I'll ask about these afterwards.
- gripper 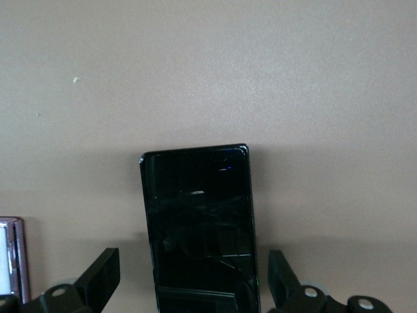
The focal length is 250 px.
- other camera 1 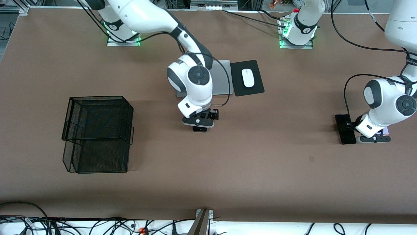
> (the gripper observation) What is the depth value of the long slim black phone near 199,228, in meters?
0.16 meters
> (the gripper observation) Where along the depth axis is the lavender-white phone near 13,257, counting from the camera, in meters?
0.18 meters
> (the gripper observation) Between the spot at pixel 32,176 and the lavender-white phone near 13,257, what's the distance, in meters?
0.06 meters
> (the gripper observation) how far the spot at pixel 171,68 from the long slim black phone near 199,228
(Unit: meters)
0.10 meters
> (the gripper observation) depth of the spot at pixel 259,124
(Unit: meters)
0.16 meters
